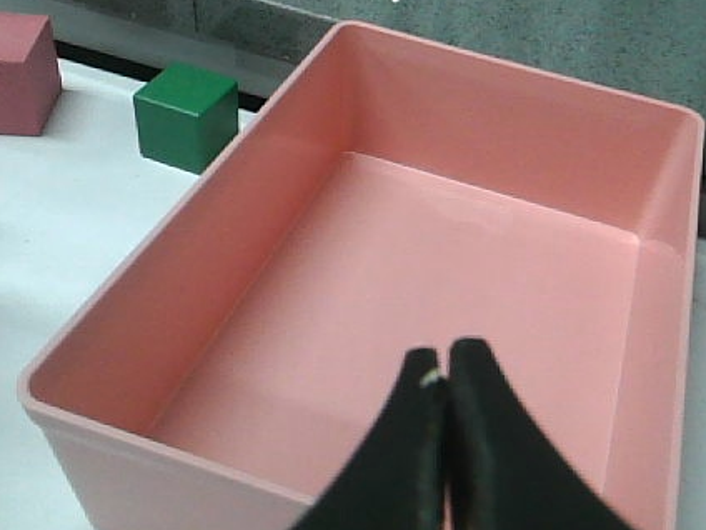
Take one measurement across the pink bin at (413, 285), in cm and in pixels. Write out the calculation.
Real size: about 25.3 cm
Edges: (102, 288), (688, 330)
Size in pixels = sqrt((688 - 102)^2 + (330 - 288)^2) = 588 px
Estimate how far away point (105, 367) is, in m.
0.34
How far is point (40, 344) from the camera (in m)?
0.43
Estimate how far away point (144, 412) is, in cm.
38.4
